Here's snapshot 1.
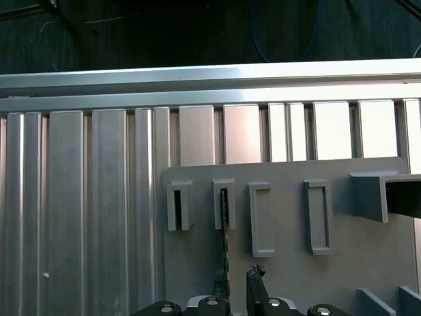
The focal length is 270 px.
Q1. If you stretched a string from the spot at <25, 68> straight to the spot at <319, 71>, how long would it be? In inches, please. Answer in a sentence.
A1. They're about 47.8 inches apart.

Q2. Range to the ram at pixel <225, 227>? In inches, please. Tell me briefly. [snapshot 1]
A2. Depth: 8.3 inches.

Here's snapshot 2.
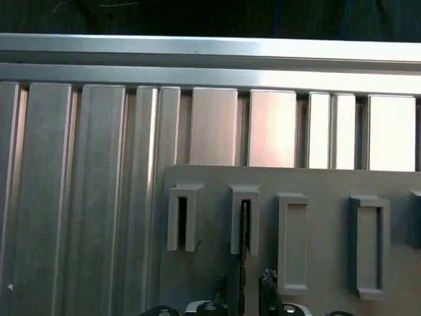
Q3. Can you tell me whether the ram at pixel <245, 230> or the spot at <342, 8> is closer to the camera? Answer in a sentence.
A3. The ram at pixel <245, 230> is closer.

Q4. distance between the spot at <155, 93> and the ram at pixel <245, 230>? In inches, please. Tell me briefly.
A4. About 4.2 inches, straight-line.

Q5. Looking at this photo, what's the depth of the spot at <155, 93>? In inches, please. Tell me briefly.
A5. Close to 7.2 inches.

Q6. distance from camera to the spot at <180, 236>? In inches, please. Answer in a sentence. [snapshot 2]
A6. Its depth is about 6.4 inches.

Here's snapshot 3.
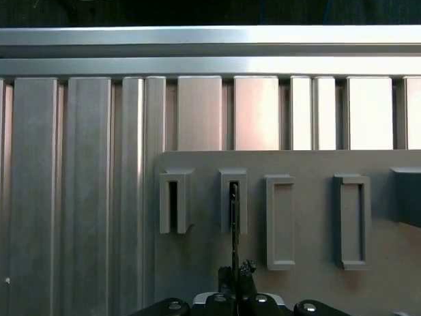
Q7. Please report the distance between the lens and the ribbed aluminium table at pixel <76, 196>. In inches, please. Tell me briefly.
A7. About 7.4 inches.

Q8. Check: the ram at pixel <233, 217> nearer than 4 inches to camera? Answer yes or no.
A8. No.

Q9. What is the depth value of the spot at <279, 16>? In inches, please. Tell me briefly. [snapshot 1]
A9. Somewhere near 41.1 inches.

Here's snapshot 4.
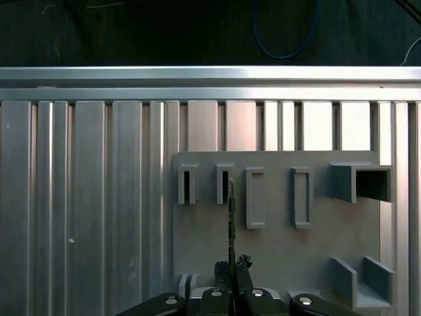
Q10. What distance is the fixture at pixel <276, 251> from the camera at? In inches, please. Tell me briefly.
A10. 10.7 inches, roughly.

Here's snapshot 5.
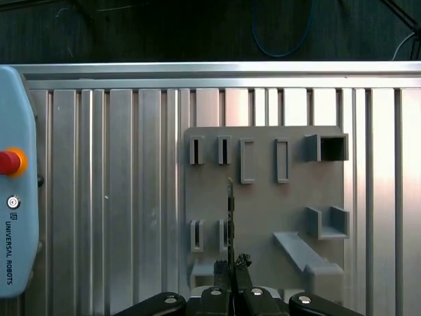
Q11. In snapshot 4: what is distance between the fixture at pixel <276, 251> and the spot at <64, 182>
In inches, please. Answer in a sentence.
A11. That's roughly 9.0 inches.

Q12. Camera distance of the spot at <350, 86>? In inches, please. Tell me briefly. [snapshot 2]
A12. Roughly 7.1 inches from the viewpoint.

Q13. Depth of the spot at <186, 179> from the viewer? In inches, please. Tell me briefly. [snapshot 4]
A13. About 10.2 inches.

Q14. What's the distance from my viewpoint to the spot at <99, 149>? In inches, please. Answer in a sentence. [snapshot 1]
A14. It's roughly 9.4 inches from the lens.

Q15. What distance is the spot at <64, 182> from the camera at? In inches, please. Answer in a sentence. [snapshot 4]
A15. That's 11.1 inches.

